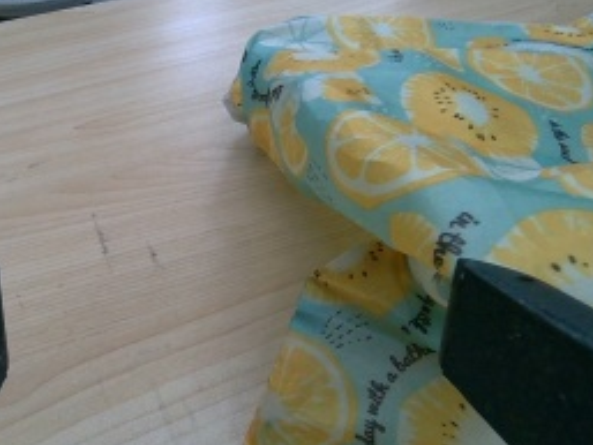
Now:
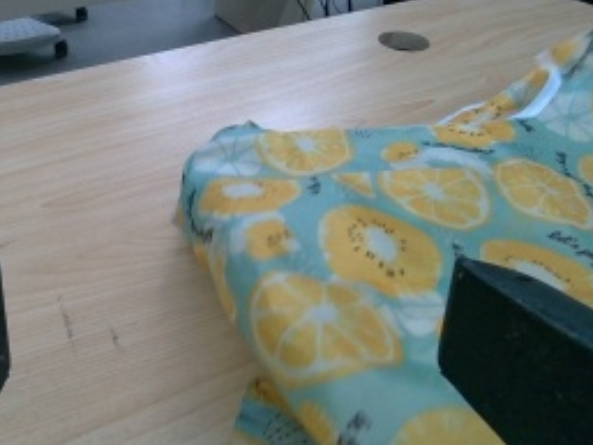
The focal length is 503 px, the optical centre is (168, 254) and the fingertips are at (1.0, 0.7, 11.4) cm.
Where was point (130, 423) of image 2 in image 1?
[171, 338]
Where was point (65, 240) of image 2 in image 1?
[99, 161]
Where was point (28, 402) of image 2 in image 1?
[62, 315]
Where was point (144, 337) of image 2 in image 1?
[185, 254]
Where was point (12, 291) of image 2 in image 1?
[45, 208]
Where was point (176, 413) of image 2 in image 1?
[222, 329]
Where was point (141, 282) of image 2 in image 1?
[182, 201]
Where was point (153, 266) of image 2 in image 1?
[195, 186]
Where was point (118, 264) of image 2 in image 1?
[157, 183]
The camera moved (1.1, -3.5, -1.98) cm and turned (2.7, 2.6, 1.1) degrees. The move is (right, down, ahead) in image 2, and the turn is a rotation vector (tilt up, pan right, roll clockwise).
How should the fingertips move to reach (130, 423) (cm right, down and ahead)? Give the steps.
In image 1: (171, 338)
Lens distortion: small
Corrected for the turn = (171, 338) rotated by (-2.7, -2.6, -1.1) degrees = (150, 363)
Shift in y = 363 - 423 = -60 px
Pixels from centre = 363 - 254 = 109 px
Depth = (focal length * move down - pixels from centre * move ahead) / shift = (503 * (-3.5) - 109 * (-1.98)) / (-60) = (-1760.5 - (-215.82)) / (-60) = -1544.68 / (-60) = 25.7 cm
Right of the camera = (x - centre x) * depth / focal length = (130 - 168) * 25.7 / 503 = -1.9 cm
Down from the camera = (y - centre y) * depth / focal length = (423 - 254) * 25.7 / 503 = 8.6 cm
Offset = (right, down, depth) - fingertips = (-1.9, 8.6, 25.7) - (1.0, 0.7, 11.4) = (-2.9, 7.9, 14.3) cm
Would closing now pinch that exact spot? no
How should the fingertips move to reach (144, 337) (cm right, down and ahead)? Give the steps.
In image 1: (185, 254)
Lens distortion: small
Corrected for the turn = (185, 254) rotated by (-2.7, -2.6, -1.1) degrees = (162, 278)
Shift in y = 278 - 337 = -59 px
Pixels from centre = 278 - 254 = 24 px
Depth = (focal length * move down - pixels from centre * move ahead) / shift = (503 * (-3.5) - 24 * (-1.98)) / (-59) = (-1760.5 - (-47.52)) / (-59) = -1712.98 / (-59) = 29.0 cm
Right of the camera = (x - centre x) * depth / focal length = (144 - 168) * 29.0 / 503 = -1.4 cm
Down from the camera = (y - centre y) * depth / focal length = (337 - 254) * 29.0 / 503 = 4.8 cm
Offset = (right, down, depth) - fingertips = (-1.4, 4.8, 29.0) - (1.0, 0.7, 11.4) = (-2.4, 4.1, 17.6) cm
Would closing now pinch that exact spot? no
